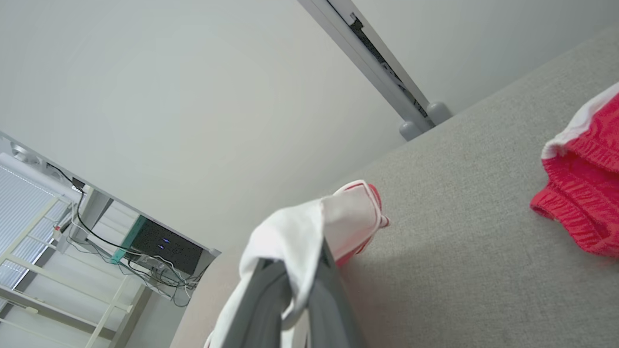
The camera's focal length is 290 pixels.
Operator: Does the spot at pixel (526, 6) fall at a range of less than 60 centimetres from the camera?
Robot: yes
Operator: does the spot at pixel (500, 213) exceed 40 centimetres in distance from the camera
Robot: no
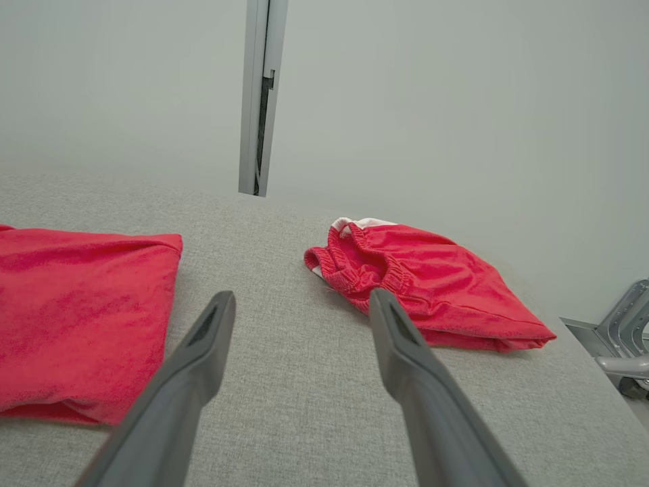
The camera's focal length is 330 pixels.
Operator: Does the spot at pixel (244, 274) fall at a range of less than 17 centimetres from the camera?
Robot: no
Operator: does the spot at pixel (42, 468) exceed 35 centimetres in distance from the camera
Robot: no
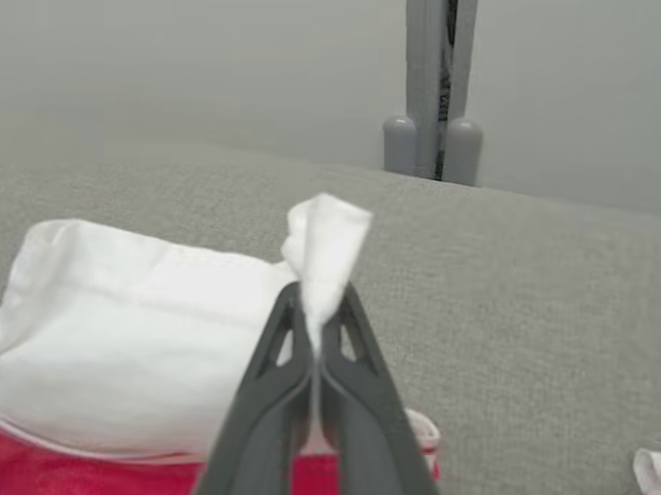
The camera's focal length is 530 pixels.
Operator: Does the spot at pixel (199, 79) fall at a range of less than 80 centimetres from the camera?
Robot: yes
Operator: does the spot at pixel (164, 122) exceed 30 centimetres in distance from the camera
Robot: yes
